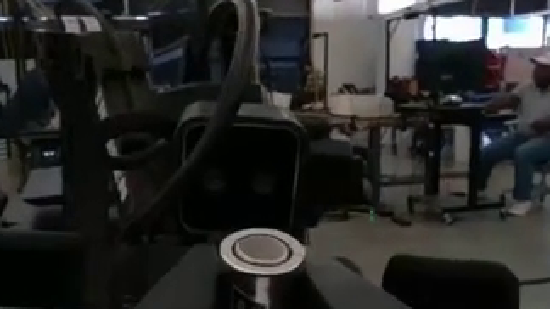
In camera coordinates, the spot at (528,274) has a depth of 334 cm.
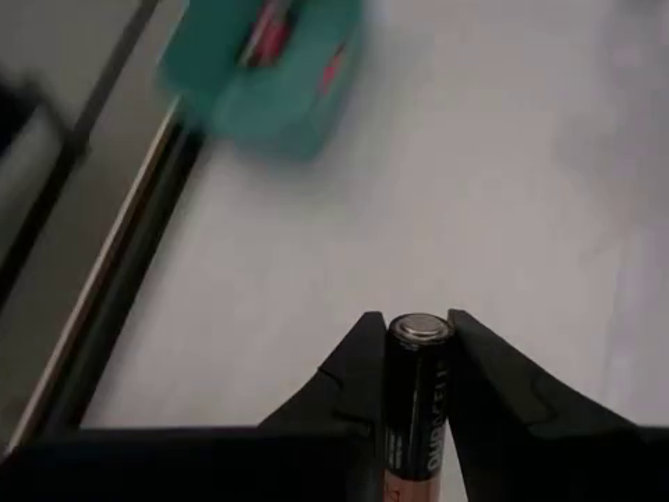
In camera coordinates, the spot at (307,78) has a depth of 33 cm.
